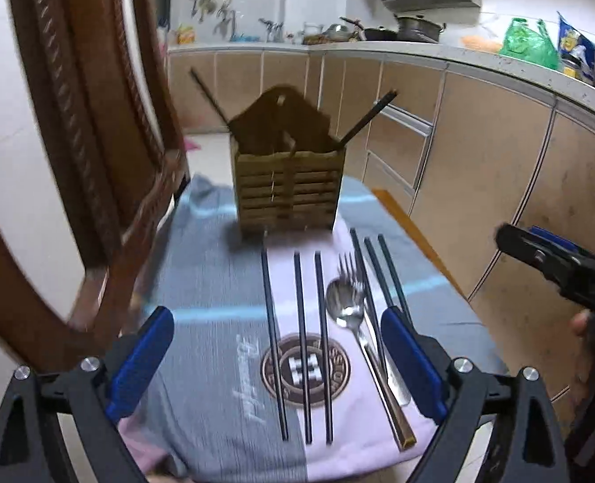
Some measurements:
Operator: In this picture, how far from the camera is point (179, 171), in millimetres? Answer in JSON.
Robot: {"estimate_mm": 389}
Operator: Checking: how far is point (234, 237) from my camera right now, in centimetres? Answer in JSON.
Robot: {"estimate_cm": 38.9}
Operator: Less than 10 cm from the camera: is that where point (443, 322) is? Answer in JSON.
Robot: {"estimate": false}
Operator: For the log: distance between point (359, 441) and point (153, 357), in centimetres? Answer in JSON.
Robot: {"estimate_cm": 19.1}
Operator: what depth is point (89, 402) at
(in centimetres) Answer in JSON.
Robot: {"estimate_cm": 4.5}
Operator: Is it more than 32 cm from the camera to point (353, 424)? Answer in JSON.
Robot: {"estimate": false}
